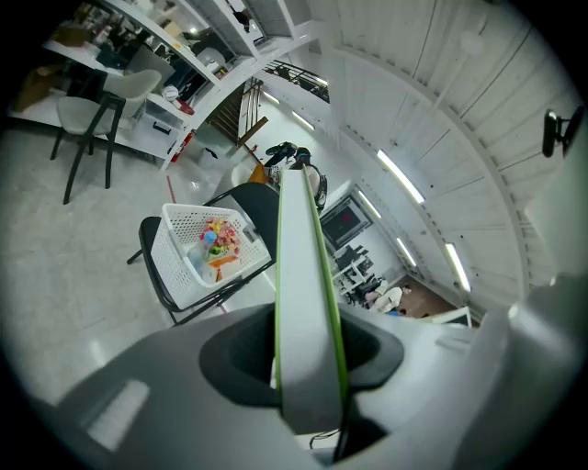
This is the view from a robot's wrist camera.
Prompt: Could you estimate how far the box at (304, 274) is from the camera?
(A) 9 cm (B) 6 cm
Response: A

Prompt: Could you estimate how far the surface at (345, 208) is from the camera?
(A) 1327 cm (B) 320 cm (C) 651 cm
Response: C

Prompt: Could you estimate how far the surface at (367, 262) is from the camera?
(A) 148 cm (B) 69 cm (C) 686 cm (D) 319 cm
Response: D

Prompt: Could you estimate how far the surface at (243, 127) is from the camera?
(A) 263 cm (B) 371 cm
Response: B

